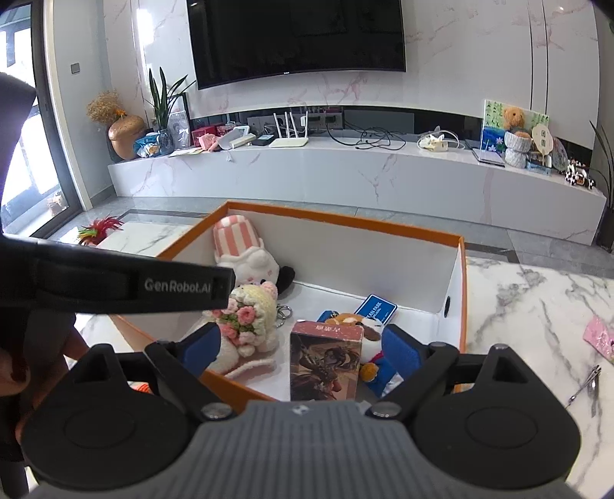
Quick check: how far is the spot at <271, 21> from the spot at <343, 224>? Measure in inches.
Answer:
About 54.6 inches.
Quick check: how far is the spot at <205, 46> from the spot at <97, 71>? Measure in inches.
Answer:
About 48.5 inches.
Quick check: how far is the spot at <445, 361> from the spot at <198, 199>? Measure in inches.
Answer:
About 71.6 inches.
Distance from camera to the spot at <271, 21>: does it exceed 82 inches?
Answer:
Nope.
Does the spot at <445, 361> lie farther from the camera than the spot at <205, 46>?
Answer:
Nope.
